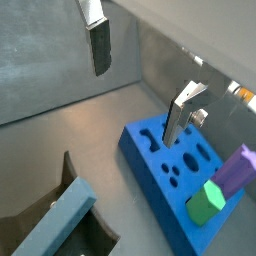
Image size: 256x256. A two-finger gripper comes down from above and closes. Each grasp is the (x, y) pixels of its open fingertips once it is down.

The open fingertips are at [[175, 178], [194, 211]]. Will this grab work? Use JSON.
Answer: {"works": false, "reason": "finger_hits_object"}

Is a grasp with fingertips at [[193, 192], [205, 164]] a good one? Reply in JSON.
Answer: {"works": false, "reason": "finger_hits_object"}

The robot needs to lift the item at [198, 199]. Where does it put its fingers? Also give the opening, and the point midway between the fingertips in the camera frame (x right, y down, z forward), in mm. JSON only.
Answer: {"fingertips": [[191, 186], [215, 225]], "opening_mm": 59, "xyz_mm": [140, 105, 280]}

